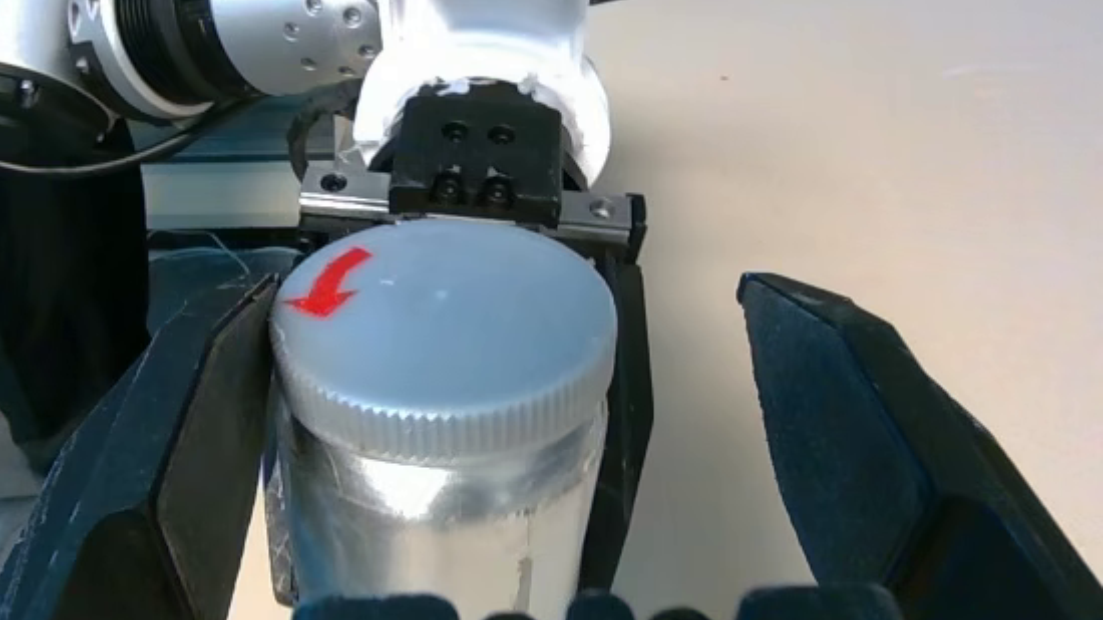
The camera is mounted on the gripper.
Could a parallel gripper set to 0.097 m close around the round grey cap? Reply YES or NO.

YES

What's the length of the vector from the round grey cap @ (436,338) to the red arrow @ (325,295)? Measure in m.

~0.020 m

